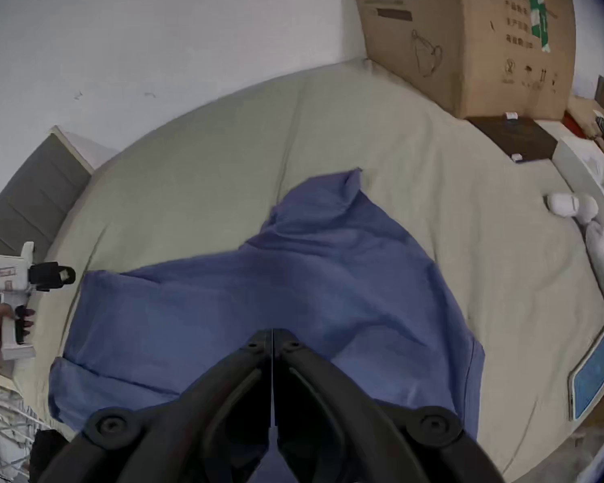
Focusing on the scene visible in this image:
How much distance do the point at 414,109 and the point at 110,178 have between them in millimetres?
1051

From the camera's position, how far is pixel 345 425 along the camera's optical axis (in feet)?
0.156

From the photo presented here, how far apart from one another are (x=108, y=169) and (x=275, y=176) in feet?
3.112

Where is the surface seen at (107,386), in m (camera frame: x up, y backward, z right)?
(-0.235, -0.222, -0.294)

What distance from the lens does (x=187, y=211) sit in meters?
0.396

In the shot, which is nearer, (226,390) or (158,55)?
(226,390)

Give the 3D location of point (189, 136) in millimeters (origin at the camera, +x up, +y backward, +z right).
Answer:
(337, -619, -348)

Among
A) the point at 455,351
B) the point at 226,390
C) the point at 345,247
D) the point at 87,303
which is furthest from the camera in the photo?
the point at 87,303

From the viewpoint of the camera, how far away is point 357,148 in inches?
15.11

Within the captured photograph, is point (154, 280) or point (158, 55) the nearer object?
point (154, 280)

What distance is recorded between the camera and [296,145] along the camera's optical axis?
430 millimetres

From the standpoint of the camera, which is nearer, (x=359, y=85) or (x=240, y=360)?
(x=240, y=360)

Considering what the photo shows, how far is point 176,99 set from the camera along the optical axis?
761 millimetres

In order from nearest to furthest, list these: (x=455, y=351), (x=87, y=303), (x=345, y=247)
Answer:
(x=455, y=351), (x=345, y=247), (x=87, y=303)

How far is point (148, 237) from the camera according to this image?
38.4cm

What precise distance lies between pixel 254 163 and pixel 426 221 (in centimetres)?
32.4

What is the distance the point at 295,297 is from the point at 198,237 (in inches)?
7.77

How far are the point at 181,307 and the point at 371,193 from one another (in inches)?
12.39

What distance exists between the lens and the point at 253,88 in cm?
74.6

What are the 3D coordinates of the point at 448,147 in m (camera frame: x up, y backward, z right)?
(0.165, -0.344, 0.272)

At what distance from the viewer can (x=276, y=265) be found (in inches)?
11.28

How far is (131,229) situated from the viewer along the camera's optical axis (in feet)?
1.374

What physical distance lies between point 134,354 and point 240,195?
0.314m
